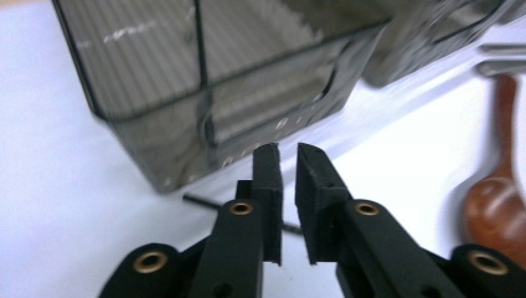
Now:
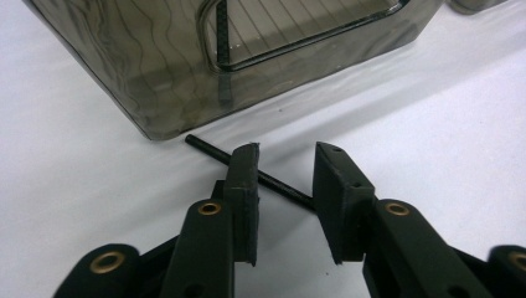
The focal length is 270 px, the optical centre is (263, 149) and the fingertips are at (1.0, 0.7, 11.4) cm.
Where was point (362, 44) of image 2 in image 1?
[305, 116]
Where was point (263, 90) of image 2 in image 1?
[239, 152]
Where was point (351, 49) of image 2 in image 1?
[300, 119]
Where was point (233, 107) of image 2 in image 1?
[218, 166]
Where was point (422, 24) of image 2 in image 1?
[344, 99]
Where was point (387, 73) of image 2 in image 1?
[326, 133]
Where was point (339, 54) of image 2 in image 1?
[291, 123]
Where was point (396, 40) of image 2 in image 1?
[329, 110]
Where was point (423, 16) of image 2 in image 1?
[344, 95]
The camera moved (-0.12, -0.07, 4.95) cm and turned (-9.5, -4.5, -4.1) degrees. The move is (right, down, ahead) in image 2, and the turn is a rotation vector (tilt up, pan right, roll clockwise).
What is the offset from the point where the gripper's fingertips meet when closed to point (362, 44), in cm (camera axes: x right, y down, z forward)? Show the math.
In image 1: (305, 116)
Lens distortion: small
With the camera's turn undone = (305, 116) rotated by (9.5, 4.5, 4.1) degrees = (333, 72)
Parallax in x = 333 − 362 = -29 px
Pixels from centre = 333 − 263 = 70 px
Depth = (focal length × move right − pixels from centre × move ahead) / parallax = (270 × (-0.12) − 70 × 4.95) / (-29) = (-32.4 − 346.5) / (-29) = -378.9 / (-29) = 13.1 cm
Right of the camera = (x − centre x) × depth / focal length = (362 − 263) × 13.1 / 270 = 4.8 cm
Down from the camera = (y − centre y) × depth / focal length = (44 − 149) × 13.1 / 270 = -5.1 cm
From the fingertips = (right, down, depth) − fingertips = (4.8, -5.1, 13.1) − (1.0, 0.7, 11.4) = (3.8, -5.8, 1.7) cm
Between the fingers? no
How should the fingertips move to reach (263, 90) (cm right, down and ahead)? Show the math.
In image 1: (239, 152)
Lens distortion: small
With the camera's turn undone = (239, 152) rotated by (9.5, 4.5, 4.1) degrees = (262, 106)
Parallax in y = 106 − 90 = 16 px
Pixels from centre = 106 − 149 = -43 px
Depth = (focal length × move down − pixels from centre × move ahead) / parallax = (270 × (-0.07) − (-43) × 4.95) / 16 = (-18.9 − (-212.85)) / 16 = 193.95 / 16 = 12.1 cm
Right of the camera = (x − centre x) × depth / focal length = (263 − 263) × 12.1 / 270 = 0.0 cm
Down from the camera = (y − centre y) × depth / focal length = (90 − 149) × 12.1 / 270 = -2.6 cm
From the fingertips = (right, down, depth) − fingertips = (0.0, -2.6, 12.1) − (1.0, 0.7, 11.4) = (-1.0, -3.3, 0.7) cm
Between the fingers? no
